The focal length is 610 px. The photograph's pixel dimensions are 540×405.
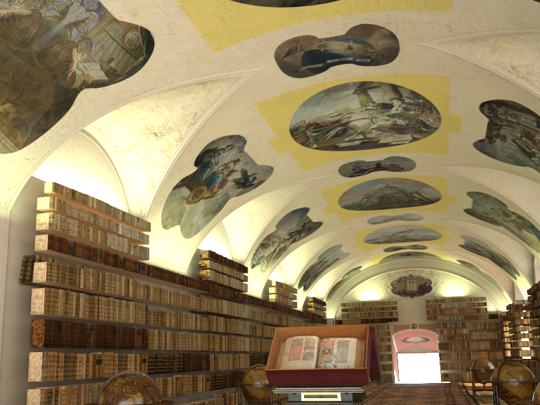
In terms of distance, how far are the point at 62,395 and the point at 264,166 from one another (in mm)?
8887

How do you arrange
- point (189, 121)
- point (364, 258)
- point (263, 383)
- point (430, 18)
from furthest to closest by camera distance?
1. point (364, 258)
2. point (263, 383)
3. point (189, 121)
4. point (430, 18)

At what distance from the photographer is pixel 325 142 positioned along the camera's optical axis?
17116 millimetres

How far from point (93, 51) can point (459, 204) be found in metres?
16.6

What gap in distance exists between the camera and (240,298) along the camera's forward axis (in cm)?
2073

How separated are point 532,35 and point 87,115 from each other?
26.1 ft

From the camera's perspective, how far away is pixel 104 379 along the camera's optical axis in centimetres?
1310

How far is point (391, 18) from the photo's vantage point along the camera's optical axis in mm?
11017

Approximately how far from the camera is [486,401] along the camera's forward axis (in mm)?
20299

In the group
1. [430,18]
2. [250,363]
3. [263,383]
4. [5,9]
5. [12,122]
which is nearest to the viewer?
[5,9]

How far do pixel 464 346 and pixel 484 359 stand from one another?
39.6 feet

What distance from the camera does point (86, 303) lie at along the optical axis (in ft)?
37.9

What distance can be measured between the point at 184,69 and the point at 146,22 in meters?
1.69

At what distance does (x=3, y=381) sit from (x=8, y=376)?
0.45 ft

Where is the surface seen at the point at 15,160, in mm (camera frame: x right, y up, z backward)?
(-4340, 715, -10321)

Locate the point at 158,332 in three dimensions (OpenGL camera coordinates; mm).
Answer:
(-2668, -3112, -14412)

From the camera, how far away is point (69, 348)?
11.9 m

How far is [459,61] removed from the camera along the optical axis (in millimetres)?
12115

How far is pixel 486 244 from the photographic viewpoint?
27880 millimetres

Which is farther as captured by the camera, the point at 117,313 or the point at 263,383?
the point at 263,383

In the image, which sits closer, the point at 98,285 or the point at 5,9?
the point at 5,9

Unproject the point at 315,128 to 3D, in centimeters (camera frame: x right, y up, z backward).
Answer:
(118, 193, -1600)

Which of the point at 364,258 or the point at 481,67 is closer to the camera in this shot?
the point at 481,67
